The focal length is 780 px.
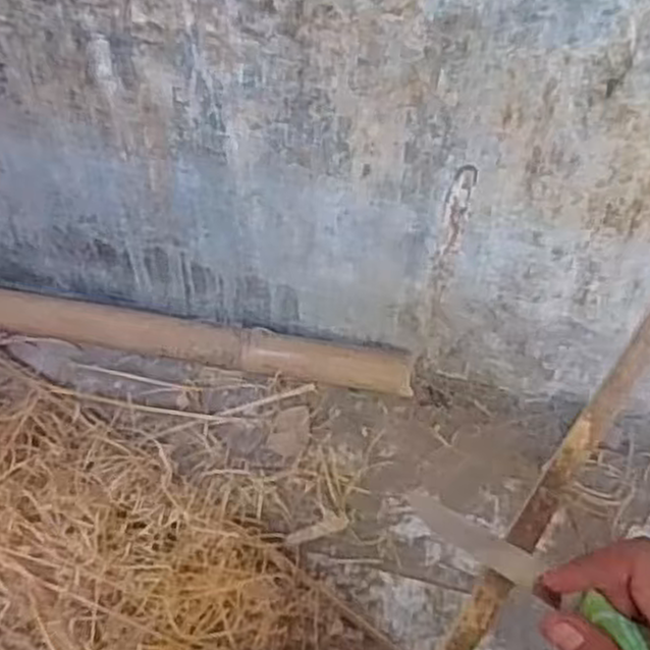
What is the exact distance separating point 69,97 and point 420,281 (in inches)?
20.13

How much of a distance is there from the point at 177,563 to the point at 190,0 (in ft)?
2.097

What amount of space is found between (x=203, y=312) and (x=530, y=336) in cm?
49.8

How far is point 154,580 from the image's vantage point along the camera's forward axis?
3.034ft

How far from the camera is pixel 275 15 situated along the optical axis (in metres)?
0.786

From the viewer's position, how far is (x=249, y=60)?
838 mm

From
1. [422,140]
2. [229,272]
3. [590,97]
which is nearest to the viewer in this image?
[590,97]

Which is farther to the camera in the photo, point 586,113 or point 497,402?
point 497,402

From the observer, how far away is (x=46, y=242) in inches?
47.14

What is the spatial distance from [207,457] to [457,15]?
2.113ft

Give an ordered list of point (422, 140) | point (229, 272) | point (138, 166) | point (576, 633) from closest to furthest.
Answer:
point (576, 633) < point (422, 140) < point (138, 166) < point (229, 272)

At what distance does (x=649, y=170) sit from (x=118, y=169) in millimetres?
649

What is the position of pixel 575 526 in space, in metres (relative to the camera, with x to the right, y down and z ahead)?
(0.325, 0.262, 1.067)

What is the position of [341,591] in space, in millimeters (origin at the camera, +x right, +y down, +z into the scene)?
(18, 334, 1009)

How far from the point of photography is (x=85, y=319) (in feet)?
4.050

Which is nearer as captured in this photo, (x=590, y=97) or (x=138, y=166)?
(x=590, y=97)

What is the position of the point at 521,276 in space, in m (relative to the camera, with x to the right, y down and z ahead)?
(0.245, -0.063, 1.003)

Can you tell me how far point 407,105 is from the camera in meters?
0.836

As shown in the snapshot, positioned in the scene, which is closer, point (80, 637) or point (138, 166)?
point (80, 637)

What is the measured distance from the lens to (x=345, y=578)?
1019 mm

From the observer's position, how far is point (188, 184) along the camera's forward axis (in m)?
1.010

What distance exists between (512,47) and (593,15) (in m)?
0.076

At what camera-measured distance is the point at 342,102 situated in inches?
33.59
